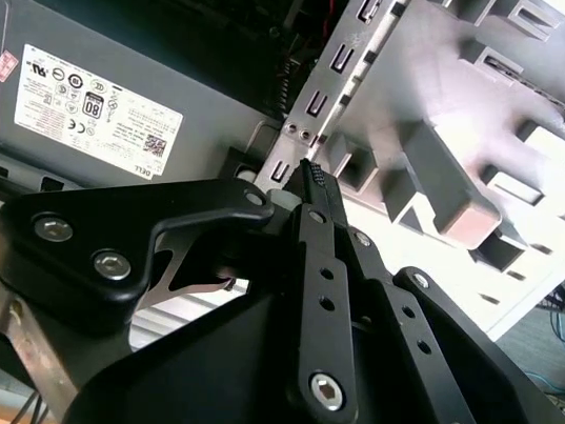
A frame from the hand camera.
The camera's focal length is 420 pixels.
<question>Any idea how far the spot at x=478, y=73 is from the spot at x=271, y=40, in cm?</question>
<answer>16.7 centimeters.</answer>
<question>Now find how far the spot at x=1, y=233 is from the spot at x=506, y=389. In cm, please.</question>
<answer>10.4 centimeters.</answer>
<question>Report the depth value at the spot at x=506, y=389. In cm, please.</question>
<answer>8.8 centimeters.</answer>
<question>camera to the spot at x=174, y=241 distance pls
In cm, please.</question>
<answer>9.6 centimeters.</answer>
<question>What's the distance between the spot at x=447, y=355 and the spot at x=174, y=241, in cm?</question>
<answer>7.2 centimeters.</answer>
